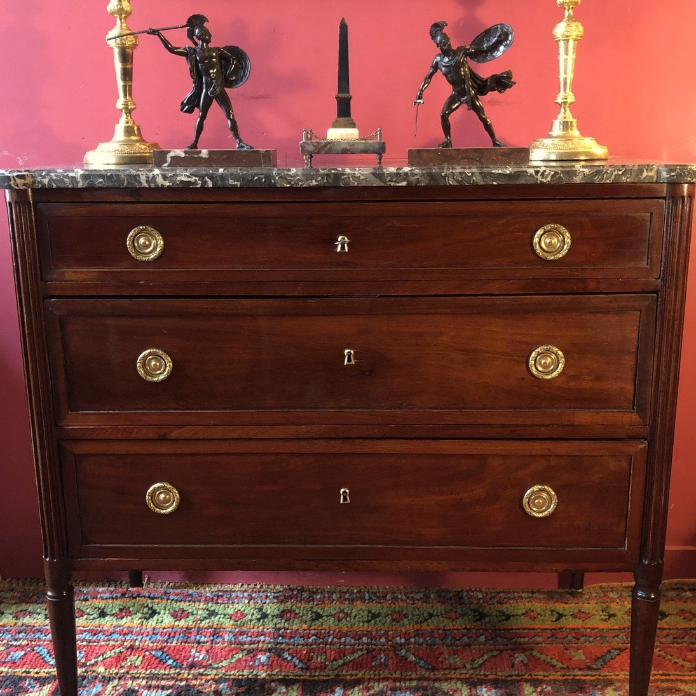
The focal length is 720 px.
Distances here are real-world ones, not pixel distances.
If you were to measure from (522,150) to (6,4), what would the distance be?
4.21 ft

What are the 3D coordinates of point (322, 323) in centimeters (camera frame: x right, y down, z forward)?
(-4, -4, 126)

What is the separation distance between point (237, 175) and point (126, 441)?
52cm

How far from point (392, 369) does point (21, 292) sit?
2.16ft

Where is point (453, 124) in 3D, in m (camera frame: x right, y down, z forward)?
(0.26, -0.55, 1.77)

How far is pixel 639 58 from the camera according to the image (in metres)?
1.72

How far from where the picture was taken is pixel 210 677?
157cm

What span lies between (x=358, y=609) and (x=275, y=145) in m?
1.18

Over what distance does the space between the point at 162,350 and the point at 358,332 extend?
1.14 feet

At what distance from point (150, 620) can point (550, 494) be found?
1054 millimetres

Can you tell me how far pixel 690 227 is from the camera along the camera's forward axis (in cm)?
120

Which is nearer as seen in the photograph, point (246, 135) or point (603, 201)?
point (603, 201)

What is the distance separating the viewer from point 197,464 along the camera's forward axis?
1.33 meters

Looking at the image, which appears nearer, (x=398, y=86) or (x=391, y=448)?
(x=391, y=448)

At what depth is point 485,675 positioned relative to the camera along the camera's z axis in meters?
1.58

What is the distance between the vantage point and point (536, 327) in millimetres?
1251

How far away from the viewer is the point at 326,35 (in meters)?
1.73

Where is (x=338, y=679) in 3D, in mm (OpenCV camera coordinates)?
(-21, 718, 1565)

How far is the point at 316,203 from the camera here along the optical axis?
121cm

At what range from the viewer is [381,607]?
183cm

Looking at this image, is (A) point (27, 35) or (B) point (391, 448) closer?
(B) point (391, 448)
